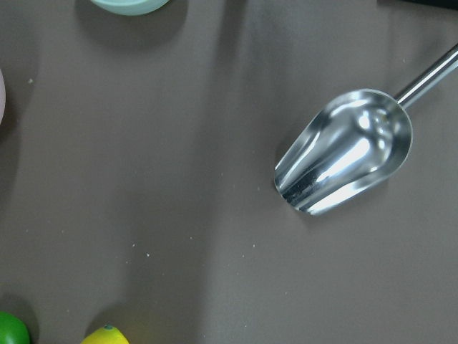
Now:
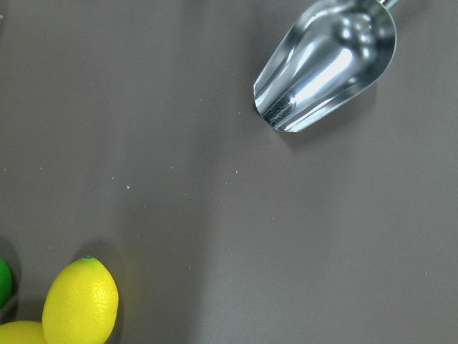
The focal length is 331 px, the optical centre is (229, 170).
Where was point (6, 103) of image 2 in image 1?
[31, 165]
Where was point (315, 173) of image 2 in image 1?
[329, 251]
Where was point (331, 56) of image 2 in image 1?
[350, 144]
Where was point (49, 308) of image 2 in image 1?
out of view
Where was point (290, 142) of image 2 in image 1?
[306, 221]
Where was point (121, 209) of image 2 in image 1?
[140, 276]
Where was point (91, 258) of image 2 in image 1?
[111, 328]
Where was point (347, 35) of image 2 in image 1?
[366, 126]
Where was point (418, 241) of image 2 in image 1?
[424, 321]
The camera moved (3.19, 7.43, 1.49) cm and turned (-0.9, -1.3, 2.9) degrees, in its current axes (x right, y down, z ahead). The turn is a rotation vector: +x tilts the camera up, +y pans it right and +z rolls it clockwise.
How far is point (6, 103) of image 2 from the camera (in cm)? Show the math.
In image 1: (31, 165)
Lens distortion: small
Corrected for the turn = (31, 165) rotated by (0.9, 1.3, -2.9) degrees = (41, 170)
Shift in y = 170 − 103 = 67 px
Pixels from centre = 170 − 170 = 0 px
Depth = (focal length × move down − pixels from centre × move ahead) / shift = (331 × 7.43 − 0 × 1.49) / 67 = (2459.33 − 0) / 67 = 2459.33 / 67 = 36.7 cm
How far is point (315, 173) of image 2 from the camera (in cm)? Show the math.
In image 1: (329, 251)
Lens distortion: small
Corrected for the turn = (329, 251) rotated by (0.9, 1.3, -2.9) degrees = (341, 241)
Shift in y = 241 − 173 = 68 px
Pixels from centre = 241 − 170 = 71 px
Depth = (focal length × move down − pixels from centre × move ahead) / shift = (331 × 7.43 − 71 × 1.49) / 68 = (2459.33 − 105.79) / 68 = 2353.54 / 68 = 34.6 cm
